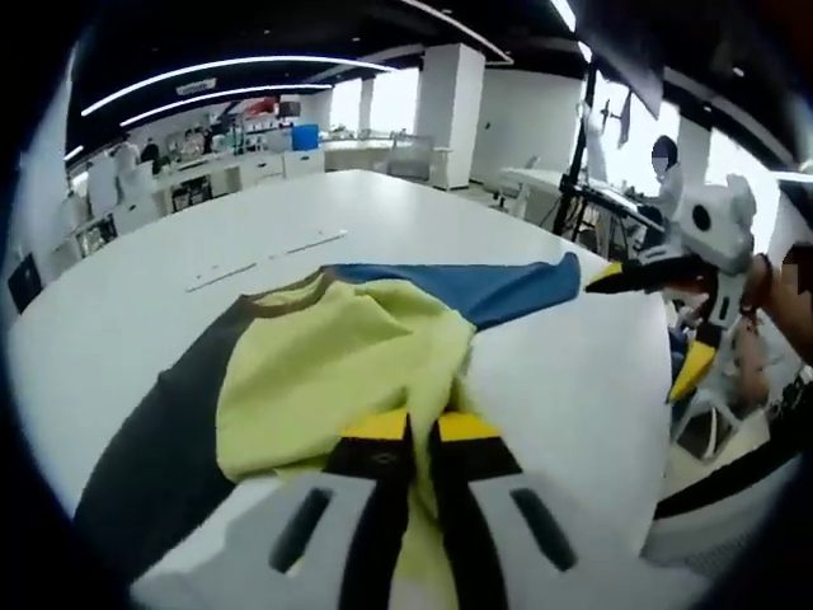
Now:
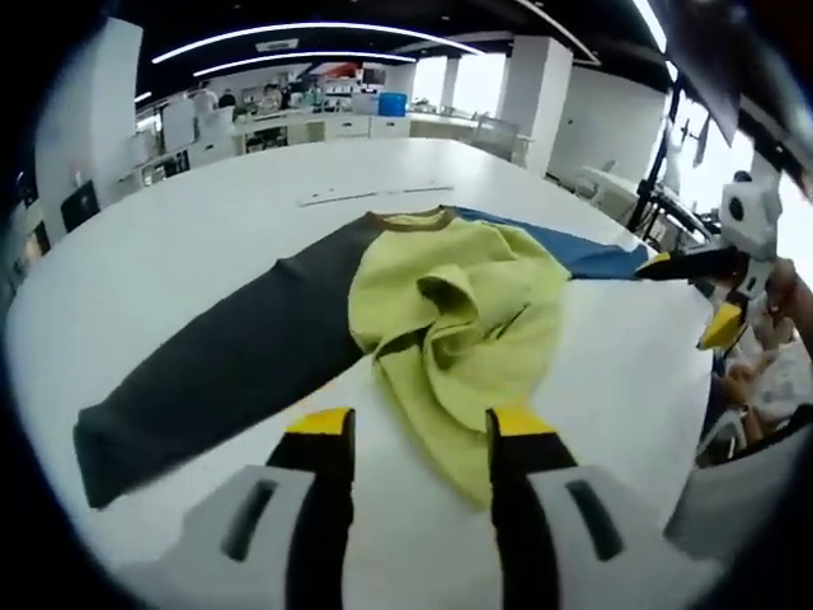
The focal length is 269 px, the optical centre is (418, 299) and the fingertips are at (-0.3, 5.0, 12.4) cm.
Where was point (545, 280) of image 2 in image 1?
[440, 349]
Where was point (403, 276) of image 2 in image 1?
[265, 384]
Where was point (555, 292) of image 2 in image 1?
[455, 362]
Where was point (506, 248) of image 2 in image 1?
[384, 318]
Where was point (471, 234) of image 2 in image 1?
[340, 309]
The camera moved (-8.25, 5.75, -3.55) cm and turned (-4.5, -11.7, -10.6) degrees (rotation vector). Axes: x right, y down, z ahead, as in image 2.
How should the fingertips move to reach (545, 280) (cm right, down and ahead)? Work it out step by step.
Same point in image 1: (440, 349)
Lens distortion: too large to triangulate
Estimated depth ≈ 28.5 cm
Right of the camera ≈ 14.7 cm
Down from the camera ≈ -2.2 cm
Offset = (right, down, depth) − fingertips = (14.7, -2.2, 28.5) − (-0.3, 5.0, 12.4) = (15.0, -7.2, 16.1) cm
Between the fingers? no
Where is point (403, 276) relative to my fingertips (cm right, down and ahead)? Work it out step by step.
Same point in image 1: (265, 384)
Lens distortion: too large to triangulate
Estimated depth ≈ 25.4 cm
Right of the camera = (x − centre x) × depth / focal length = (403 − 418) × 25.4 / 269 = -1.4 cm
Down from the camera = (y − centre y) × depth / focal length = (276 − 299) × 25.4 / 269 = -2.2 cm
Offset = (right, down, depth) − fingertips = (-1.4, -2.2, 25.4) − (-0.3, 5.0, 12.4) = (-1.1, -7.2, 13.0) cm
Between the fingers? no
